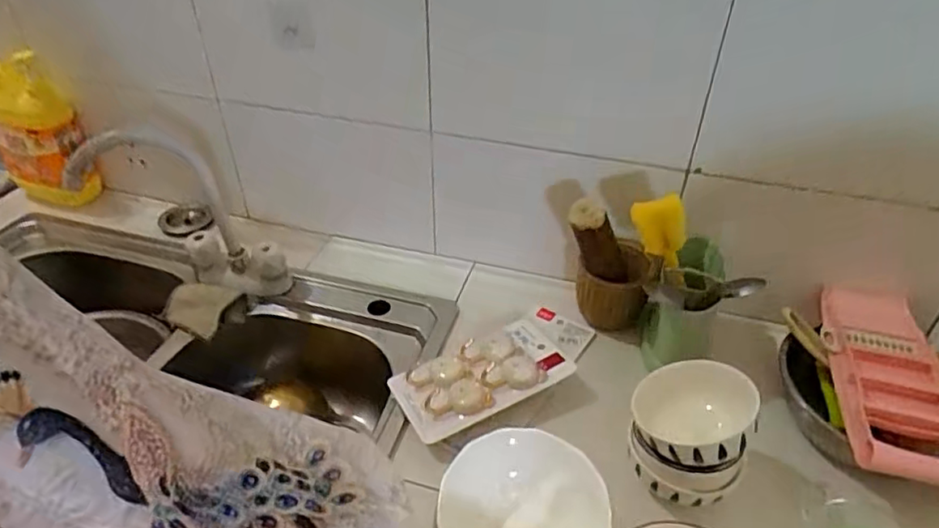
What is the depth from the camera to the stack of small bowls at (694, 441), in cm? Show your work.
Edges: (696, 359), (696, 506)
Physical span across the view ~ 14.6 cm
Apparent span = 506 - 359 = 147 px
Focal length ~ 600 px
Distance = focal length * physical span / apparent span = 600 * 14.6 / 147 = 59.6 cm
